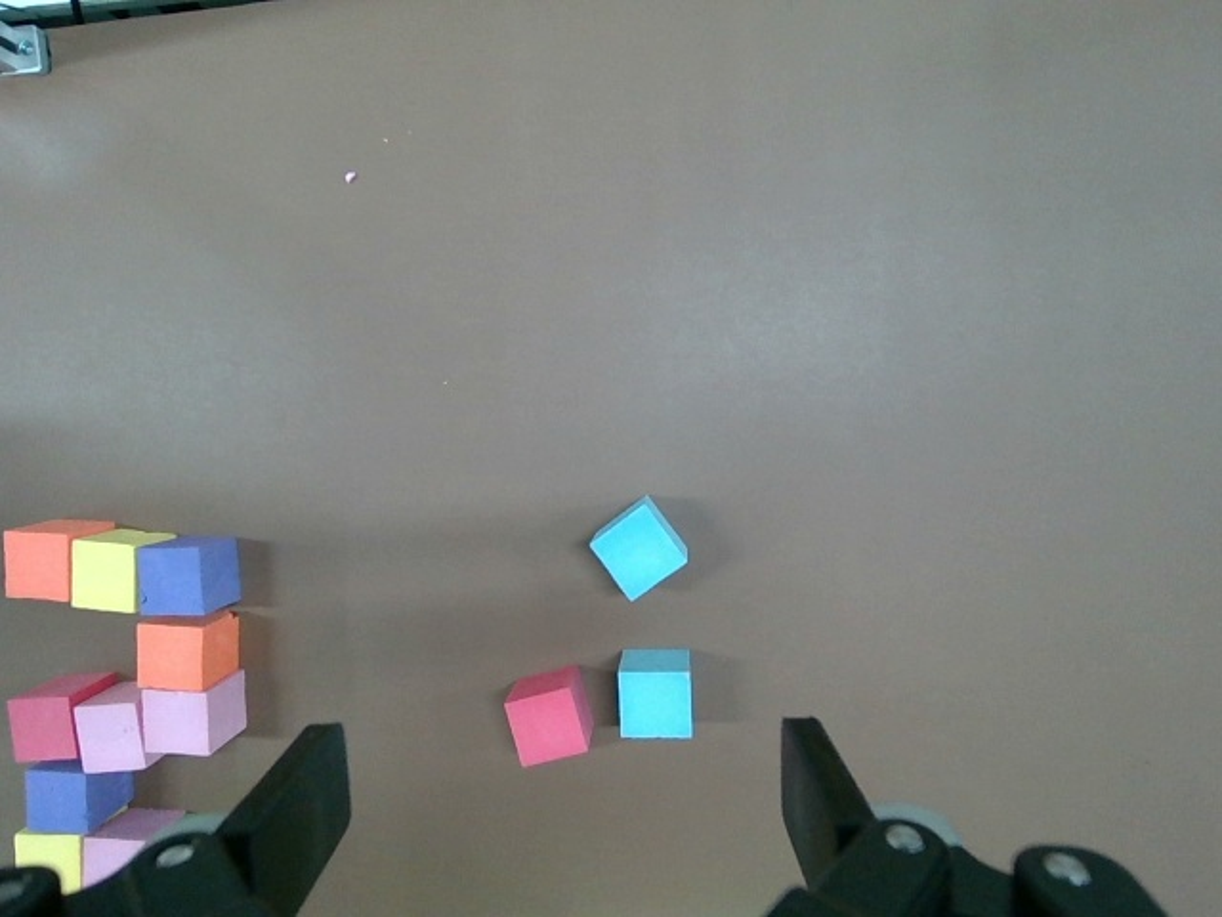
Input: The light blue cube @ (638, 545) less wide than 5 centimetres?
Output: No
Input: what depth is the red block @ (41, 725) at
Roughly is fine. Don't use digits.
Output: Sixty-seven centimetres
